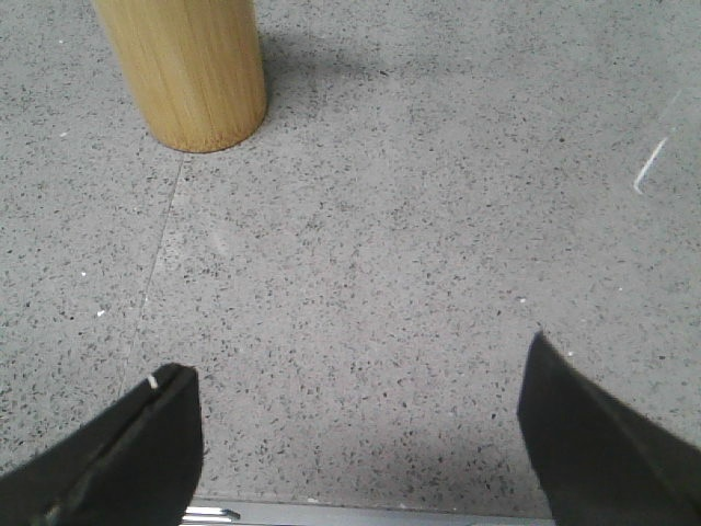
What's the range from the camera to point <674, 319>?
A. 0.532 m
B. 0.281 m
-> B
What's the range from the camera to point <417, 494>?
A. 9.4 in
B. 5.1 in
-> A
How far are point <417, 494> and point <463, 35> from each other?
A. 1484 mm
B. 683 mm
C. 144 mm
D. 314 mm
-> D
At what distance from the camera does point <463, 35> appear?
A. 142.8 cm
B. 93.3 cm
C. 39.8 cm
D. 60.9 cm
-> C
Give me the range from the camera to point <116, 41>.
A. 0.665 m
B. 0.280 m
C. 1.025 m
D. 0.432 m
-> B
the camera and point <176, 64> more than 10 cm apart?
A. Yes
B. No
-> A
